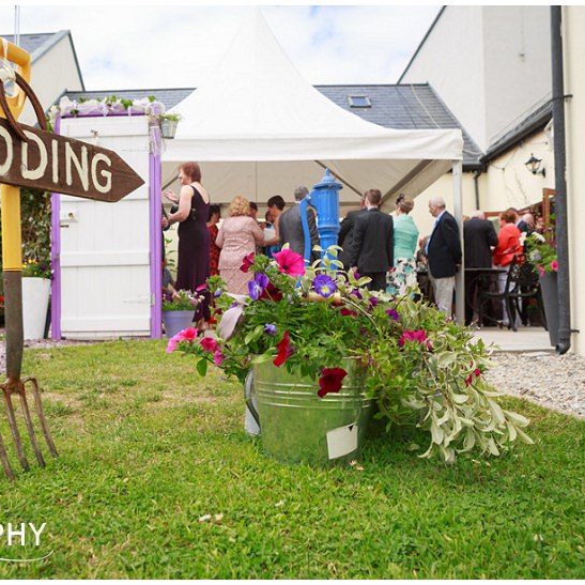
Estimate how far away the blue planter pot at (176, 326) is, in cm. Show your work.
Edge pixels: (162, 323), (193, 323)
Physical span ≈ 32.4 cm
Apparent span = 193 − 162 = 31 px
Focal length ≈ 550 px
Distance from the camera = focal length × physical span ÷ apparent span = 550 × 32.4 ÷ 31 = 574.8 cm
